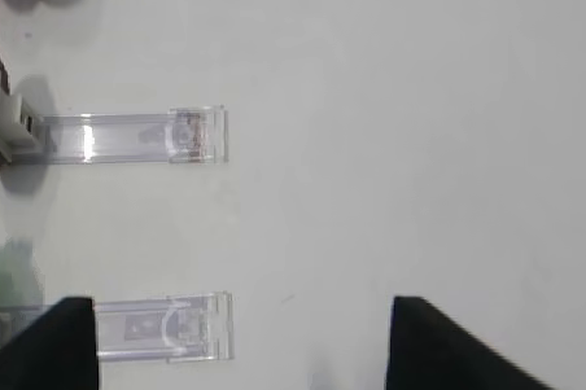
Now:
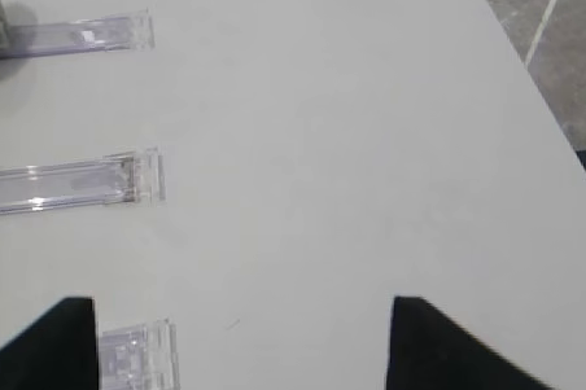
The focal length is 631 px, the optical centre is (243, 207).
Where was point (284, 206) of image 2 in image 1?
[344, 181]
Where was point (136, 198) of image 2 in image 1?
[201, 159]
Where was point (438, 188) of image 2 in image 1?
[502, 176]
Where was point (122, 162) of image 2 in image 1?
[188, 118]
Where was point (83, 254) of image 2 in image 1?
[149, 213]
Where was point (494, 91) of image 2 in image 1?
[580, 65]
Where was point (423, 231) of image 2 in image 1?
[479, 221]
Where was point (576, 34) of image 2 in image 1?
out of view
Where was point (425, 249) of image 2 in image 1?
[478, 241]
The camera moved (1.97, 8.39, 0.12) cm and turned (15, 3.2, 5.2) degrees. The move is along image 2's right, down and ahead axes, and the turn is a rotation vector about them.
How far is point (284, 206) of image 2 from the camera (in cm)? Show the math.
Match in image 1: (344, 181)
Lens distortion: small
Without the rotation = (344, 181) rotated by (-15, -3.2, -5.2) degrees = (315, 340)
Parallax in y = 340 - 206 = 134 px
Pixels from centre = 340 - 207 = 133 px
Depth = (focal length * move down - pixels from centre * move ahead) / parallax = (631 * 8.39 - 133 * 0.12) / 134 = (5294.09 - 15.96) / 134 = 5278.13 / 134 = 39.4 cm
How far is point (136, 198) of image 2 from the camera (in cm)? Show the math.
Match in image 1: (201, 159)
Lens distortion: small
Without the rotation = (201, 159) rotated by (-15, -3.2, -5.2) degrees = (168, 331)
Parallax in y = 331 - 198 = 133 px
Pixels from centre = 331 - 207 = 124 px
Depth = (focal length * move down - pixels from centre * move ahead) / parallax = (631 * 8.39 - 124 * 0.12) / 133 = (5294.09 - 14.88) / 133 = 5279.21 / 133 = 39.7 cm
